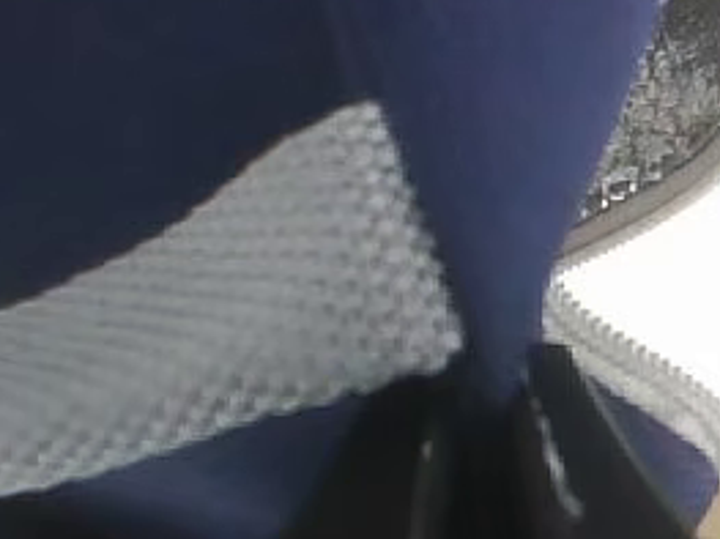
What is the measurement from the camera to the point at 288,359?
4.13 inches

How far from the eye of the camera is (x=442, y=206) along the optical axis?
0.11 meters

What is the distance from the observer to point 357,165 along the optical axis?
105 mm

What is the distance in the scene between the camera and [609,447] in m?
0.10

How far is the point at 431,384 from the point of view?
0.11m

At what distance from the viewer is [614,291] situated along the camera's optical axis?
15.37 inches

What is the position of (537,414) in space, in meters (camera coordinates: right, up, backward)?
(0.013, -0.011, -0.102)

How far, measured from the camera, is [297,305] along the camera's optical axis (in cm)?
10.5

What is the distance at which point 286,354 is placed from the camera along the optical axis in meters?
0.10

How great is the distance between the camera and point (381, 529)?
89mm
